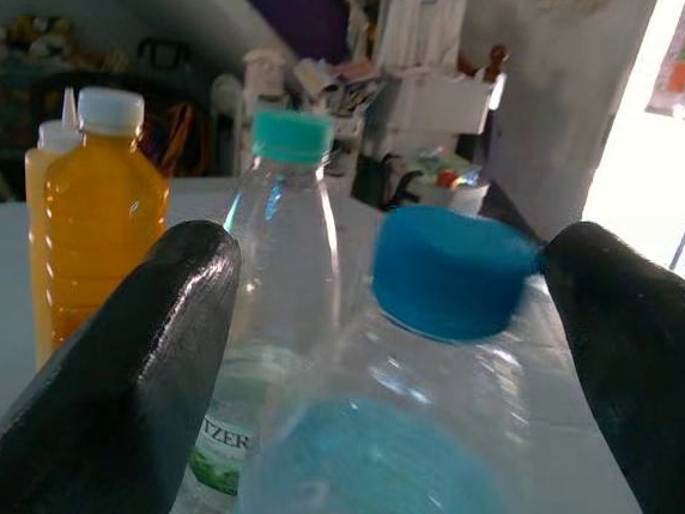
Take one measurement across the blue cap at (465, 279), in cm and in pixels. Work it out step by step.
True size ≈ 2.7 cm
Edge pixels: (374, 256), (521, 294)
Size in pixels = √((521 - 374)² + (294 - 256)²) = 152 px
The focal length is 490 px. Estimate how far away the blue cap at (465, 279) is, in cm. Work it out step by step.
Distance = focal length × true size / size in pixels = 490 × 2.7 / 152 = 8.7 cm
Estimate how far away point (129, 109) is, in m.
0.241
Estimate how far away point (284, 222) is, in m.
0.188
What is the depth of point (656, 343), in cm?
6.8
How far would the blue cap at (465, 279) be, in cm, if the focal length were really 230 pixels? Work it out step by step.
Distance = focal length × true size / size in pixels = 230 × 2.7 / 152 = 4.1 cm
